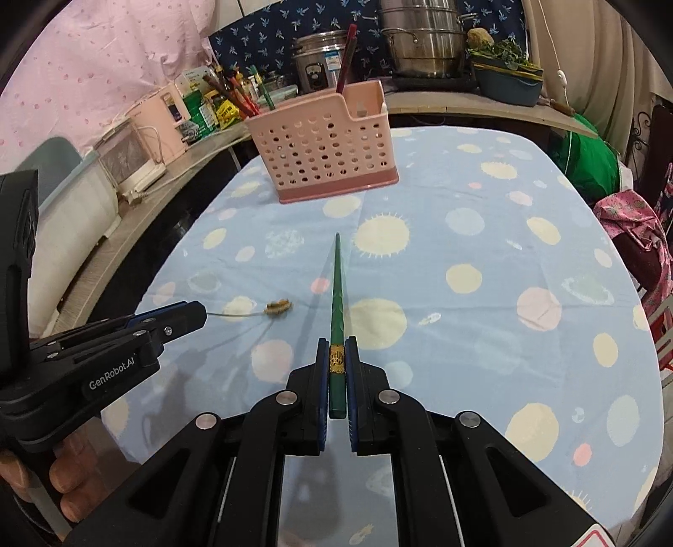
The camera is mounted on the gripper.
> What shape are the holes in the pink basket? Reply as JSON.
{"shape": "round"}
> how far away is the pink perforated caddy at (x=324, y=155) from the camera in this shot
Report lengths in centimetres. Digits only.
32.6
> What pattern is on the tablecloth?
The tablecloth has scattered spots, some of them like suns and ringed planets, on a light blue background.
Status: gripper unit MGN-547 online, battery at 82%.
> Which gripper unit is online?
The gripper unit online is MGN-547.
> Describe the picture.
A black gripper holds a green chopstick-like stick over a table with a patterned blue cloth and a pink basket, with pots and other kitchen items on a counter behind.
